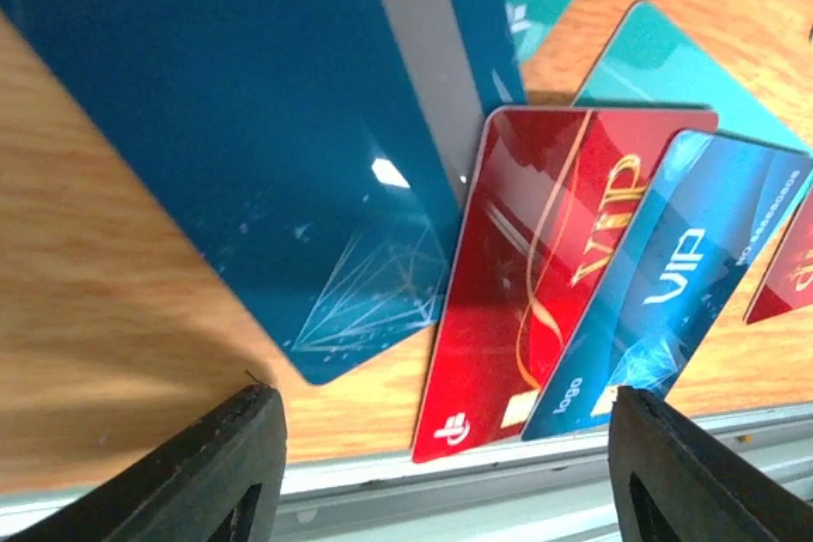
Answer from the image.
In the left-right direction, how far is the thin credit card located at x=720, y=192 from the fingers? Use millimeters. Roughly 62 mm right.
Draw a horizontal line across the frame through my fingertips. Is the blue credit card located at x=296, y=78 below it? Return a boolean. False.
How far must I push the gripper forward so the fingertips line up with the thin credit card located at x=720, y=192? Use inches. Estimated 1.8 in.
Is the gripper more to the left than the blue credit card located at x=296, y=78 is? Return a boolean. False
